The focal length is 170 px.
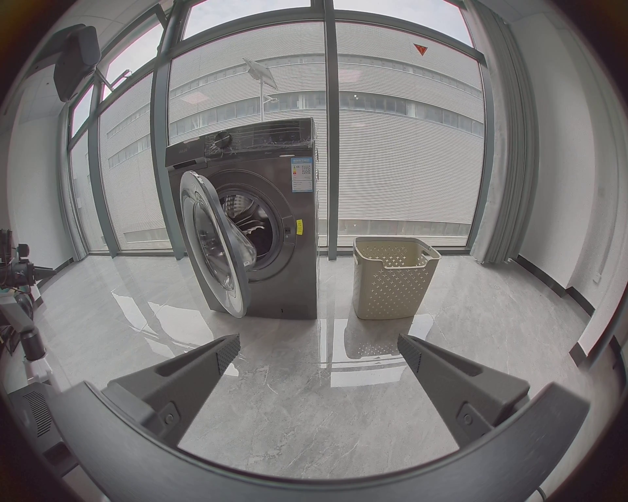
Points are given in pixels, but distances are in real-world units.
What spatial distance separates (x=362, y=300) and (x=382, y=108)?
123.8 cm

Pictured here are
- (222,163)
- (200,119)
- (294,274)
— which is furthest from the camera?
(200,119)

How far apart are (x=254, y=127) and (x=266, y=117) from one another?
833mm

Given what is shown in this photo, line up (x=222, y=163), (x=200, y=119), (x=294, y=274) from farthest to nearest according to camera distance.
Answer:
(x=200, y=119), (x=294, y=274), (x=222, y=163)

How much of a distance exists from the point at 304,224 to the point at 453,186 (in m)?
1.43

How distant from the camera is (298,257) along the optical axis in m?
0.63

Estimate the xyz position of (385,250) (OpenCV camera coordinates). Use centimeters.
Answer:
(37.8, -0.4, 86.4)

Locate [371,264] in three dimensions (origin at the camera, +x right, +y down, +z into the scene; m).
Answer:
(0.219, 0.053, 0.637)

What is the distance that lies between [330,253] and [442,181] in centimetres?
112.0

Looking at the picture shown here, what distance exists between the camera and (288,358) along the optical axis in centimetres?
60.9

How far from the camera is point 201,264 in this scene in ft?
2.01

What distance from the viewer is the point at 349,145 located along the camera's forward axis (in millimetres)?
1045

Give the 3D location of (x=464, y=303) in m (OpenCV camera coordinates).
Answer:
(0.911, 0.321, 0.799)

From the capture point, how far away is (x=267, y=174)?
508mm

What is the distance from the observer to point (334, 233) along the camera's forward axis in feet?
4.15

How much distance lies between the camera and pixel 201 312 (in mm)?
812

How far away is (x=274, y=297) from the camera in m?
0.73

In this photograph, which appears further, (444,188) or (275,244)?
(444,188)

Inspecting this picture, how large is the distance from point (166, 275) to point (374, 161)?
1880 mm

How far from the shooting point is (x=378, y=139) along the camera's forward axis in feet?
3.34

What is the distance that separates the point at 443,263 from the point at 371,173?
968 mm

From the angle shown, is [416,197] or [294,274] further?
[416,197]
